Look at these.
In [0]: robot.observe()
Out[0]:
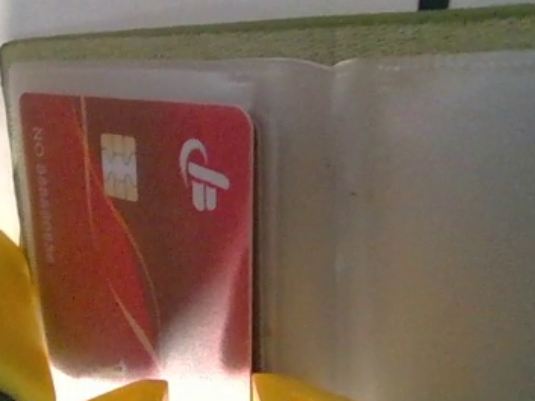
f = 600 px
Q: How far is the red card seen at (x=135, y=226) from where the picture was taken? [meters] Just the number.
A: 0.101
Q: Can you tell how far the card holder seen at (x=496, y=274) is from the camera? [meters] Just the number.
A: 0.081
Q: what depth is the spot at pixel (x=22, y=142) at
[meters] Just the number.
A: 0.110
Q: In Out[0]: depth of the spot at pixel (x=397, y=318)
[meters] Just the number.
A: 0.089
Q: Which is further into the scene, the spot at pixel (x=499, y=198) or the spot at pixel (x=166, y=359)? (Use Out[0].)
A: spot at pixel (x=166, y=359)
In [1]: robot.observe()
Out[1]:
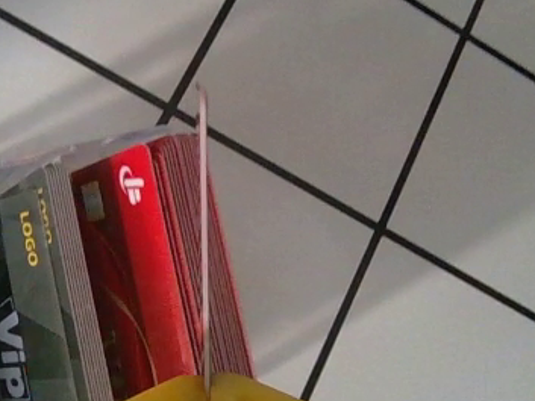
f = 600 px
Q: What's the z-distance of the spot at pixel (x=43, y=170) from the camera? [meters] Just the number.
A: 0.153
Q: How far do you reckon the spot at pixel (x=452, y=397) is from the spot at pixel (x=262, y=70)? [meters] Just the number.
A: 0.156
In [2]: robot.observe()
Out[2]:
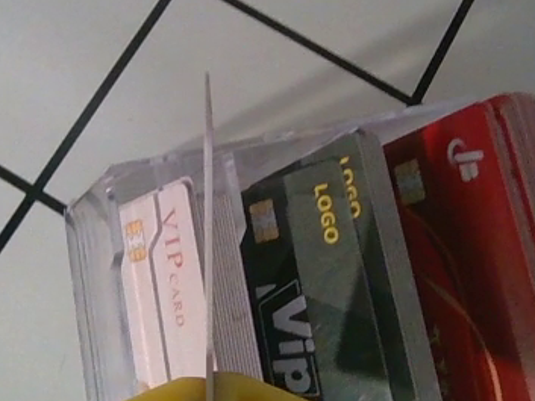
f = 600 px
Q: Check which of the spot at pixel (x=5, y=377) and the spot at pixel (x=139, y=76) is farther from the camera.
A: spot at pixel (x=139, y=76)
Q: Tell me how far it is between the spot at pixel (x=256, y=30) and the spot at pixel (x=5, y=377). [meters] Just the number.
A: 0.151
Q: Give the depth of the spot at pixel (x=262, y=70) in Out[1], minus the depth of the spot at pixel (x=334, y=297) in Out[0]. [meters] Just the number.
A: 0.158
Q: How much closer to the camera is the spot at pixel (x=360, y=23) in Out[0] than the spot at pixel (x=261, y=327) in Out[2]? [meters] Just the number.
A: 0.086
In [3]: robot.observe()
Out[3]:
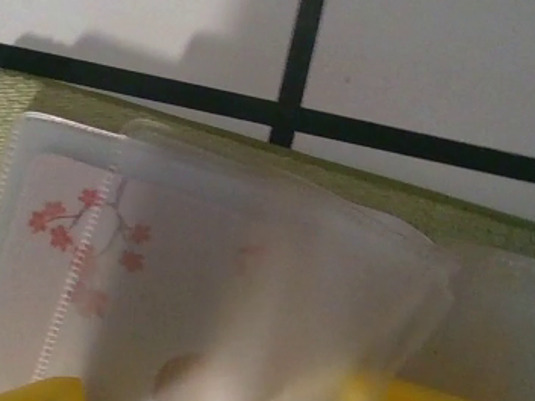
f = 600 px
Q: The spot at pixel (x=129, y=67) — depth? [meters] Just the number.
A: 0.094
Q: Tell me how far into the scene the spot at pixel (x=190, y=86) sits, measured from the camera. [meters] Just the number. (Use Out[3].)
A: 0.095
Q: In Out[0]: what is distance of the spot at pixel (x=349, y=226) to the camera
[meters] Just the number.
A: 0.088
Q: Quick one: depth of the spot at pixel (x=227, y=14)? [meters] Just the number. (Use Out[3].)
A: 0.094
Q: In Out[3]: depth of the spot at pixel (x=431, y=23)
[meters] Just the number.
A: 0.096
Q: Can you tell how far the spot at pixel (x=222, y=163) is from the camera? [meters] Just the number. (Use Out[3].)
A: 0.090
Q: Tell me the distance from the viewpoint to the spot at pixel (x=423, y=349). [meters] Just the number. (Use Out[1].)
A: 0.257
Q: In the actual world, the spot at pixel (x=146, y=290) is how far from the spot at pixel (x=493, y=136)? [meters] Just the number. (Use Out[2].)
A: 0.096
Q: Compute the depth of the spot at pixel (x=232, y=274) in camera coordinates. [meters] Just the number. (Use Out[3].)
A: 0.090
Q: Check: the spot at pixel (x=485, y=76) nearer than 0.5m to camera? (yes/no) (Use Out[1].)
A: Yes.
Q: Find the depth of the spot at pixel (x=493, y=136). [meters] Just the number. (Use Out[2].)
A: 0.140
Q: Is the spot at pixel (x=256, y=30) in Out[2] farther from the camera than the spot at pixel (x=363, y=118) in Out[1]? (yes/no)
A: No.
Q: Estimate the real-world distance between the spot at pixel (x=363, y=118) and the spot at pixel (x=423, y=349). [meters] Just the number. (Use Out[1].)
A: 0.100
